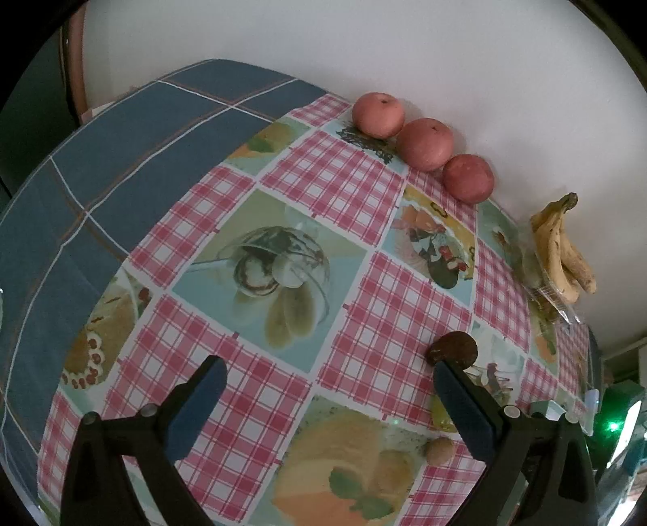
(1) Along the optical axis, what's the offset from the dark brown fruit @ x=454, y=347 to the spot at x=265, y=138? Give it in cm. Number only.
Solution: 5.7
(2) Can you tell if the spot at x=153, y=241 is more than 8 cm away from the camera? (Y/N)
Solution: Y
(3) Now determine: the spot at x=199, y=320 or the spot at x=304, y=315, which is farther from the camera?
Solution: spot at x=304, y=315
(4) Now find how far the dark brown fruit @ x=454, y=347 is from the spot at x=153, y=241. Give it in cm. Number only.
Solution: 25.7
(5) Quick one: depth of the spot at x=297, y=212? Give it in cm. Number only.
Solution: 21.0
